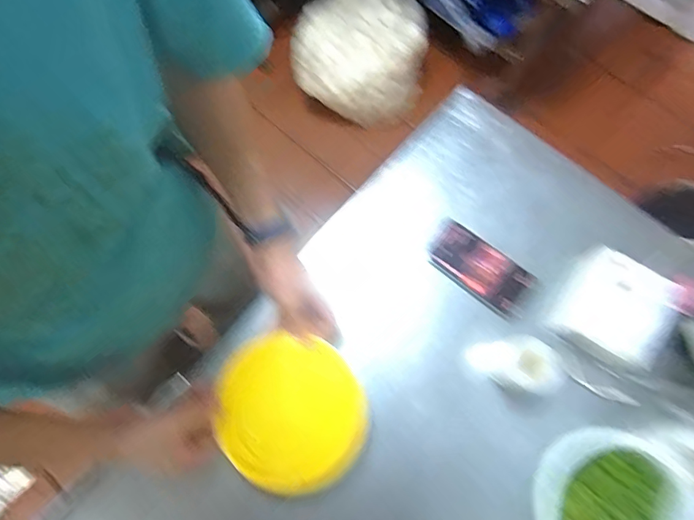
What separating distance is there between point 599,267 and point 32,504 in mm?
1550

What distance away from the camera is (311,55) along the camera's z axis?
1417 mm

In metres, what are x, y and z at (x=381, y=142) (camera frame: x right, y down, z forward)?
(0.115, -0.399, 1.600)

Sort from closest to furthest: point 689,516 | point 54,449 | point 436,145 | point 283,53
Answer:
1. point 54,449
2. point 689,516
3. point 436,145
4. point 283,53

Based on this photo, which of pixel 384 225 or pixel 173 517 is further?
pixel 384 225

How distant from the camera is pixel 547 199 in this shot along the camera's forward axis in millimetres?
695

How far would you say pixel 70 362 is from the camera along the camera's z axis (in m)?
0.486

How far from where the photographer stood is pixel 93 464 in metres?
0.482

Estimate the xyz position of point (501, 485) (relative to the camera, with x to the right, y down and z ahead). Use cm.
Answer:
(18.2, 26.4, 57.3)

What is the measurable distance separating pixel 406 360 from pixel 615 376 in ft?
0.866

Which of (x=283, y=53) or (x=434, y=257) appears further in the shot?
(x=283, y=53)

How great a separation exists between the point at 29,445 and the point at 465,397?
483 mm

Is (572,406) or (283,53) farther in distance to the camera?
(283,53)

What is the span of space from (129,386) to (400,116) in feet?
4.189

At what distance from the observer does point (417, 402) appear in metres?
0.625

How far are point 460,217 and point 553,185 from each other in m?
0.151

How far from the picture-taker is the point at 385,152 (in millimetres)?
1583

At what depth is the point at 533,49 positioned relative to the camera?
1.535m

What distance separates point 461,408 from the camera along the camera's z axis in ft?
2.029

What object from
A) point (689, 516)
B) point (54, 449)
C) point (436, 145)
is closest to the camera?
point (54, 449)

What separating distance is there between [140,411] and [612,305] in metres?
0.571

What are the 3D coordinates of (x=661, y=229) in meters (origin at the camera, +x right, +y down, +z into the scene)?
(0.440, -0.044, 0.676)

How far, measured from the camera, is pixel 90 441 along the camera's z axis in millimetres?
482
